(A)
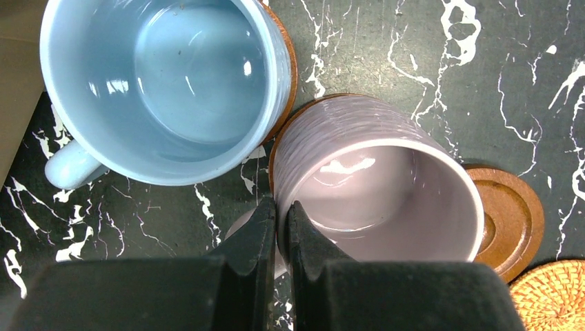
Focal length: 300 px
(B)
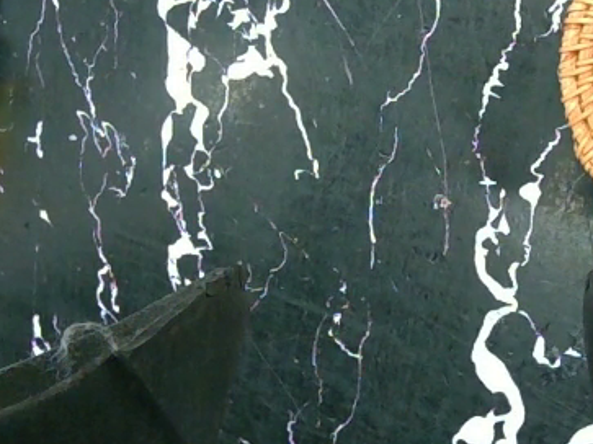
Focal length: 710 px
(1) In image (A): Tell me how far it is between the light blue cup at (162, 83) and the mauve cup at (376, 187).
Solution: About 15.3 cm
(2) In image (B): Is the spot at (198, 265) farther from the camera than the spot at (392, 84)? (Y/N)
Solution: Y
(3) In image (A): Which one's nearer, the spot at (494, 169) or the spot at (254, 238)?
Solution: The spot at (254, 238)
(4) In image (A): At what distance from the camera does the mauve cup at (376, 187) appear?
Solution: About 19.2 cm
